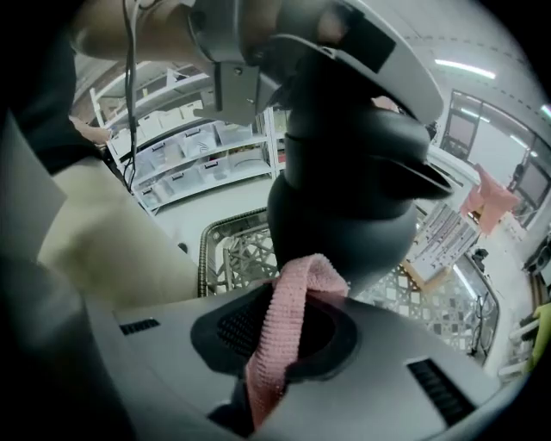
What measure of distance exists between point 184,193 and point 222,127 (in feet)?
3.262

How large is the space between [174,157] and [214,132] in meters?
0.567

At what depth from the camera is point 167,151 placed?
3.640ft

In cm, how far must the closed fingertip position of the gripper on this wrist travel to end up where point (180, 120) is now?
179.1

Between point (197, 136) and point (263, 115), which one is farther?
point (263, 115)

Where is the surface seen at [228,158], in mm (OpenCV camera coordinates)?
(-617, -786, 1458)

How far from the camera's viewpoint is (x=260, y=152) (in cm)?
209.3

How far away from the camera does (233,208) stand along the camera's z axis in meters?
1.484

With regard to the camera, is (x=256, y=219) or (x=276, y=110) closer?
(x=256, y=219)

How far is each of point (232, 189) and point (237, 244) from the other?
63.22 inches

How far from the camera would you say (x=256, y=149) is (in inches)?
80.70

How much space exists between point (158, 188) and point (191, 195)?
1.565 feet

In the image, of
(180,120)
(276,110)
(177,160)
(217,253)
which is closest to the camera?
(217,253)

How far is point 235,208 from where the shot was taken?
4.882 feet

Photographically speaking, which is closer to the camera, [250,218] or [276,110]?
[250,218]

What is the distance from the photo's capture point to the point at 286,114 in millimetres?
1514

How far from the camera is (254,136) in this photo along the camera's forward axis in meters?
1.439

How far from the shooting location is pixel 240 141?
135.6 cm

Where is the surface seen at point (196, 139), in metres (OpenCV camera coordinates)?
(-0.884, -0.882, 1.132)

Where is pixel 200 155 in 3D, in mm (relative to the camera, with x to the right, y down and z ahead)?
(-896, -756, 1261)

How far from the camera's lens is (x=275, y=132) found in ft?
5.321

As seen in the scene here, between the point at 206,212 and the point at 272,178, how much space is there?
39.67 inches

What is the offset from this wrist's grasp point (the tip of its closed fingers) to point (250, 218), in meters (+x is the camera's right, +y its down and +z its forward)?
(-0.059, -0.060, 0.201)

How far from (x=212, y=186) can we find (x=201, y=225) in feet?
1.884

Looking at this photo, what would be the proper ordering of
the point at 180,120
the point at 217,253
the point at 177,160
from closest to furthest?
the point at 217,253
the point at 180,120
the point at 177,160
